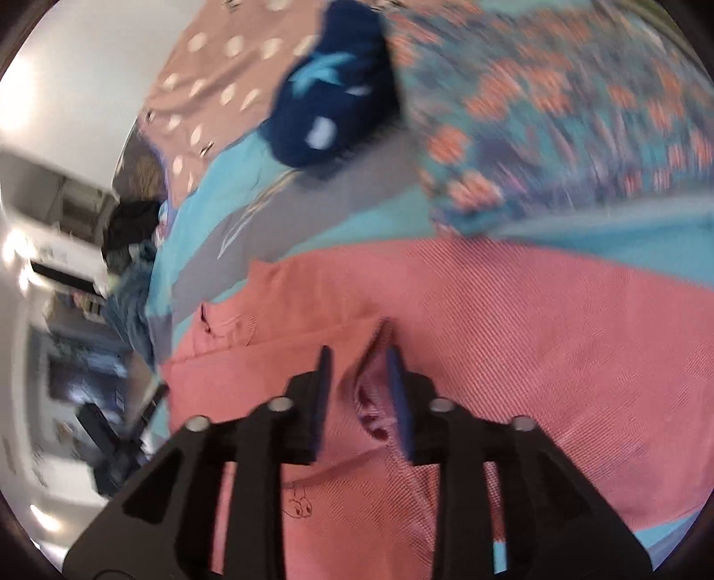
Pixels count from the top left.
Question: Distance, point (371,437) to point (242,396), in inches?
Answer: 5.2 inches.

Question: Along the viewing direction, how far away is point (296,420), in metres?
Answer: 0.075 metres.

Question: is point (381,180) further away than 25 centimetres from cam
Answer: No.

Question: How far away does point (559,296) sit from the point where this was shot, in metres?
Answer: 0.092 metres.

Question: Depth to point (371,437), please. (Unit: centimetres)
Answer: 12.7 centimetres.

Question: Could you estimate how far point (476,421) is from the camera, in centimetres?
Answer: 6.7 centimetres.

